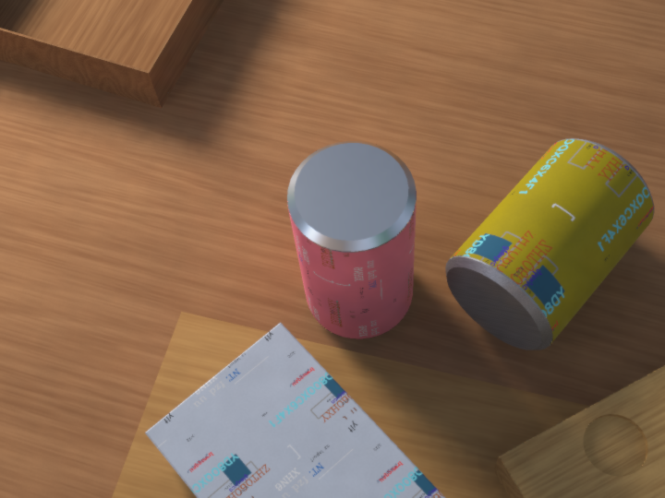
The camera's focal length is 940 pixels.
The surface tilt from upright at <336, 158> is 90 degrees.
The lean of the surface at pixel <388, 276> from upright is 0 degrees.
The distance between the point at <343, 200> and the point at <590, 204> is 14.5 centimetres.
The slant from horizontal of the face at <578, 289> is 62 degrees.
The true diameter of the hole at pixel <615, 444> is 3.4 centimetres.
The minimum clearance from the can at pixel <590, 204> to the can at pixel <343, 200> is 1.8 centimetres.
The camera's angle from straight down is 28 degrees.
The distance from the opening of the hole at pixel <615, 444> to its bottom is 0.4 centimetres.
